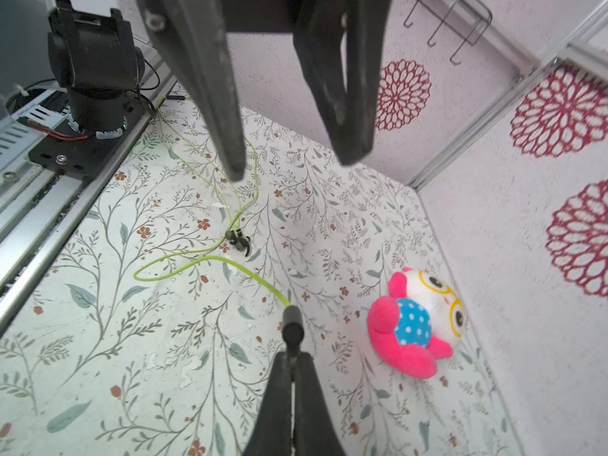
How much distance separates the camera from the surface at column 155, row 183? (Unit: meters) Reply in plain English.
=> Relative to the camera, the surface at column 155, row 183 sits at a depth of 0.375 m.
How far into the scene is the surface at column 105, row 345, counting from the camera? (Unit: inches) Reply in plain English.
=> The camera sees the surface at column 105, row 345 at a depth of 9.7 in.
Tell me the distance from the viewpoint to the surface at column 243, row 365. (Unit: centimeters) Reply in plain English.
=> Seen from the camera, the surface at column 243, row 365 lies at a depth of 30.2 cm.
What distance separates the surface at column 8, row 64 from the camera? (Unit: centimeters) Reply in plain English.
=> The camera is separated from the surface at column 8, row 64 by 35.7 cm.
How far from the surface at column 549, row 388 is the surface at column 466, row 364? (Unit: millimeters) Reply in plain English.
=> As the crow flies, the surface at column 466, row 364 to the surface at column 549, row 388 is 132 mm.
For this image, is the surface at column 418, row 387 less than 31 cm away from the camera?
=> No.
